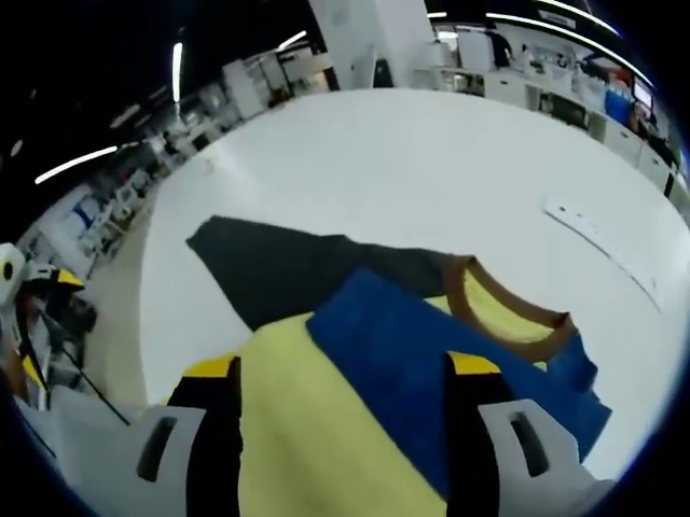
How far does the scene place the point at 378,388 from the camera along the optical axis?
15.5cm

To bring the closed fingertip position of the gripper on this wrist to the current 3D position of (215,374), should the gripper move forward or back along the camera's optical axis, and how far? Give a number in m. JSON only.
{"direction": "back", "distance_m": 0.045}

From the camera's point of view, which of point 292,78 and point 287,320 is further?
point 292,78

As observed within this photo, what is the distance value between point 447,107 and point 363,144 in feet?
1.207

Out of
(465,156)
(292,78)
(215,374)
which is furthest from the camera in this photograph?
(292,78)

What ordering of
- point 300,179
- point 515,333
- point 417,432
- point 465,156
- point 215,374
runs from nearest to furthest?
point 215,374 < point 417,432 < point 515,333 < point 465,156 < point 300,179

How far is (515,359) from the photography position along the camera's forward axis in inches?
5.14

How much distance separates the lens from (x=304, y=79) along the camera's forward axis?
440.2cm

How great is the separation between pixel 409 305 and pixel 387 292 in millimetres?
24

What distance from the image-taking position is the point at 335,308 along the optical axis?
0.210m

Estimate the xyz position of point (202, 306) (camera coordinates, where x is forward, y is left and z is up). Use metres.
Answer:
(0.267, 0.190, -0.065)

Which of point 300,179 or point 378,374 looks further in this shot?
point 300,179

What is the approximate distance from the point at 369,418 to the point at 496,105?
0.898 m

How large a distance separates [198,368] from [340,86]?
3457 mm

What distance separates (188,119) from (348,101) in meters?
5.518

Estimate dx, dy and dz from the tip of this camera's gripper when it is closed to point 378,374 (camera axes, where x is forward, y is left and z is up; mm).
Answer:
(35, -19, -36)

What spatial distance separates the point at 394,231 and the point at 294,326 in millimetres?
153

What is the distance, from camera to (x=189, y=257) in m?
0.357

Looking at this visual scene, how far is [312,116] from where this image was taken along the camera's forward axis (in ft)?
2.515

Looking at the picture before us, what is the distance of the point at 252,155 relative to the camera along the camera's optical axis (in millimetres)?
631

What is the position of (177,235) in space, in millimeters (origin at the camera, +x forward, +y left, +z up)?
(440, 388, 56)

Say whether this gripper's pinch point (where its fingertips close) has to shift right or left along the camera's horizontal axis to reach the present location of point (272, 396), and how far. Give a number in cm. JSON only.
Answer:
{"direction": "left", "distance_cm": 7.2}

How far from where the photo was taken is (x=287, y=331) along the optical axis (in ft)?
0.677

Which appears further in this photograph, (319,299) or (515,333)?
(319,299)

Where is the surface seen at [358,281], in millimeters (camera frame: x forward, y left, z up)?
(223, -17, -22)

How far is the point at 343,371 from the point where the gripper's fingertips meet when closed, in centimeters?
5.9

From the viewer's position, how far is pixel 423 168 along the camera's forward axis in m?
0.332
